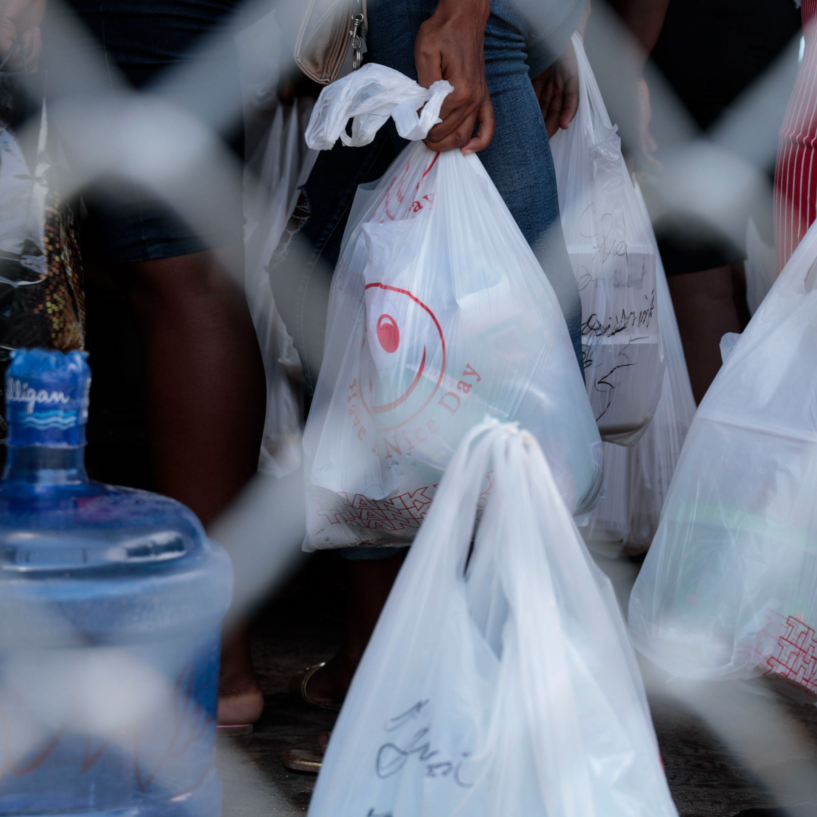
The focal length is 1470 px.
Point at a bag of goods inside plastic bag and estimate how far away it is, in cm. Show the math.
Pixel: (428, 332)
Endpoints: (412, 80), (412, 538)
Span in pixels = 538 − 80 = 458 px
Actual span ≈ 50.0 cm
Depth = focal length × actual span / span in pixels = 1470 × 50.0 / 458 = 160.5 cm
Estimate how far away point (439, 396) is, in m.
1.58
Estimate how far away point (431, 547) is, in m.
1.26
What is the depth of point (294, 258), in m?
1.85
